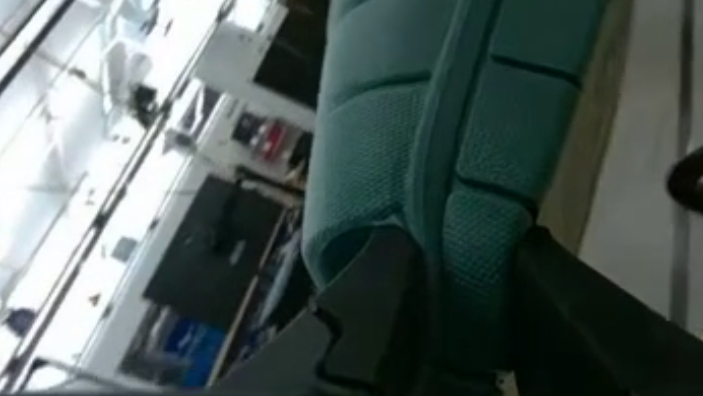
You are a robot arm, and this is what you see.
What depth would a depth sensor at the camera report for the strap @ x=464, y=226? In cm, please. No need to be exact. Tell me briefly. Estimated at 10 cm.
Measure the point at x=547, y=394 to the strap @ x=464, y=226, straight line. In cm, please. No need to be exact. Tell me briefly. Approximately 3 cm.
what is distance of the point at x=277, y=273 to the camera
In cm, please. No need to be exact. Answer in a sentence. I'd estimate 325 cm.
Please report the distance between the lens and the point at x=448, y=108. In cm, please. No need to be exact. Answer in a sentence. That's 10 cm.
Estimate how far from the lens the point at x=547, y=394 is. In cm, please. No need to be exact. Tell me briefly. About 8 cm.
